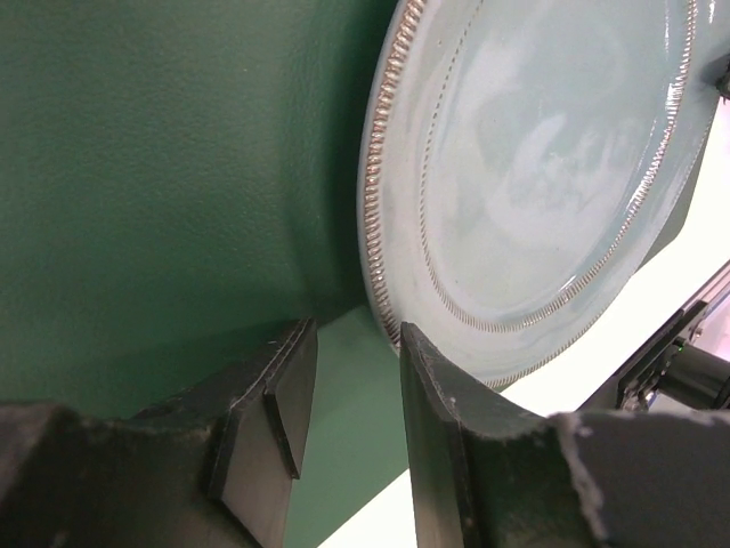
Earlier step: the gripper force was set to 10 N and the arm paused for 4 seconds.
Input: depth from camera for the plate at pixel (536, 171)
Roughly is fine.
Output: 18cm.
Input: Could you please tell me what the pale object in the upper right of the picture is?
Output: A pale plate-like object with ridged edges
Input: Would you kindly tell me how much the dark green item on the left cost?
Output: I'm sorry, but the price can't be told from this photo.
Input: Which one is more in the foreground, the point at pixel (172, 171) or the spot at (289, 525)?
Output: The point at pixel (172, 171).
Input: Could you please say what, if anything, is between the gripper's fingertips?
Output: The near edge of a pale, ridge-rimmed object appears at the fingertips, though I can't tell whether it is firmly gripped.
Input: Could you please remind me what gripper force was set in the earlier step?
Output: The gripper force was set to 10 N.
